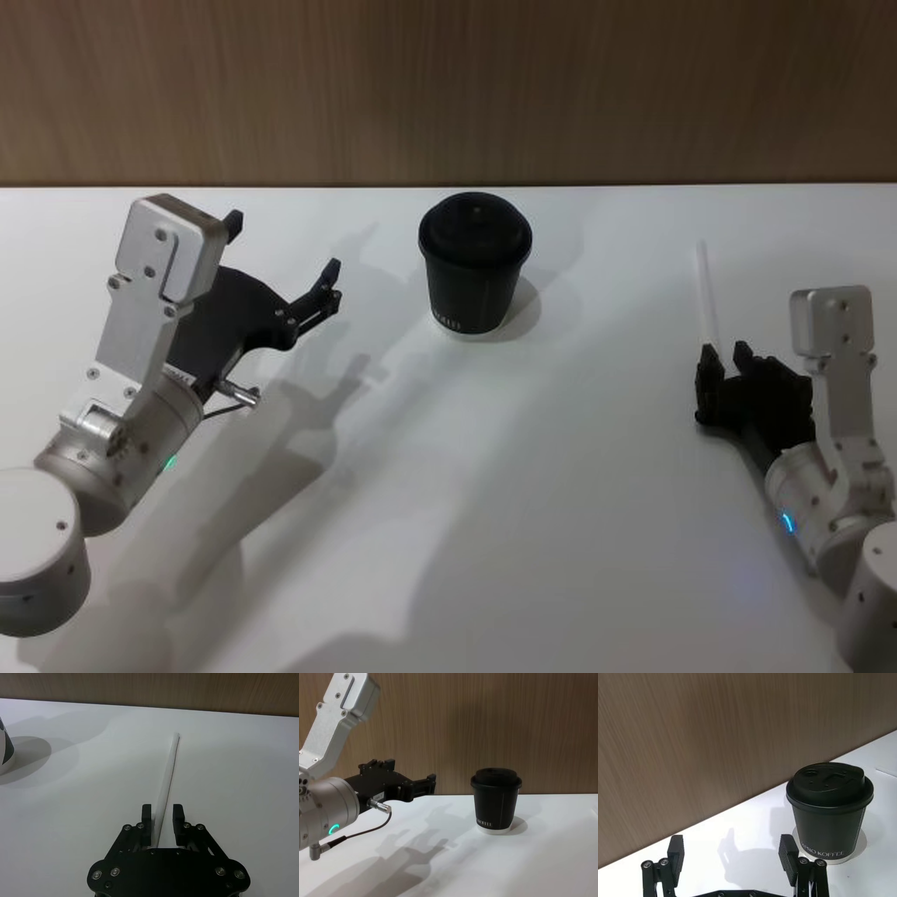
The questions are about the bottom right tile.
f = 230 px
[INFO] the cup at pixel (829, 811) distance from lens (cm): 22.4
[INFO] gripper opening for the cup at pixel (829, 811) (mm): 87
